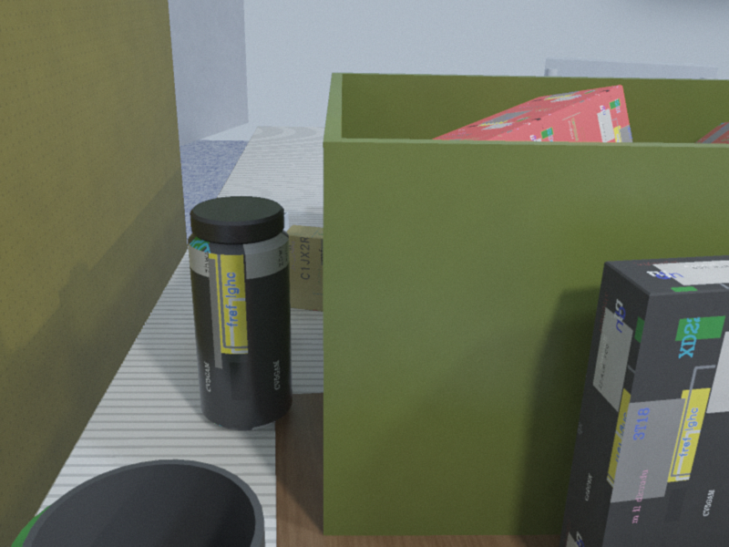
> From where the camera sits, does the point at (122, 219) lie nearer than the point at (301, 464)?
nope
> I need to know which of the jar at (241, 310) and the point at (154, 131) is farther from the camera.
the point at (154, 131)
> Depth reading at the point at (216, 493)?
approx. 0.276 m
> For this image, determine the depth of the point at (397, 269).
approx. 0.335 m
